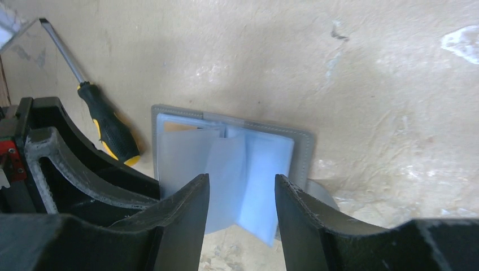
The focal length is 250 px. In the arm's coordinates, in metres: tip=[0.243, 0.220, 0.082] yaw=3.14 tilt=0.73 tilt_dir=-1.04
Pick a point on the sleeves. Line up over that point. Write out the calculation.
Sleeves: at (248, 175)
Spot straight below the gripper: (272, 157)
Error right in the image ≈ -0.021 m
Error up in the image ≈ -0.019 m
Image right, in the arm's axes = (cos(yaw), sin(yaw)) = (cos(3.14), sin(3.14)) = (-1.000, 0.002)
Image up, in the arm's axes = (-sin(yaw), cos(yaw)) = (-0.002, -1.000)
Move = error right × image right + error up × image up = -0.021 × (-1.000, 0.002) + (-0.019) × (-0.002, -1.000) = (0.021, 0.019) m
Goal = tip + move = (0.243, 0.220) + (0.021, 0.019) = (0.264, 0.239) m
Distance to move = √(0.021² + 0.019²) = 0.028 m
Lined up already (within 0.02 m)? 0.028 ≥ 0.02, so no
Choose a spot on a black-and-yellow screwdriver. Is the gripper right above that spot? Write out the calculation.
Black-and-yellow screwdriver: at (108, 127)
Spot straight below the gripper: (272, 157)
Error right in the image ≈ -0.170 m
Error up in the image ≈ 0.017 m
Image right, in the arm's axes = (cos(yaw), sin(yaw)) = (cos(3.14), sin(3.14)) = (-1.000, 0.002)
Image up, in the arm's axes = (-sin(yaw), cos(yaw)) = (-0.002, -1.000)
Move = error right × image right + error up × image up = -0.170 × (-1.000, 0.002) + 0.017 × (-0.002, -1.000) = (0.170, -0.017) m
Goal = tip + move = (0.243, 0.220) + (0.170, -0.017) = (0.413, 0.203) m
Distance to move = √(0.170² + (-0.017)²) = 0.171 m
Lined up (within 0.02 m)? 0.171 ≥ 0.02, so no
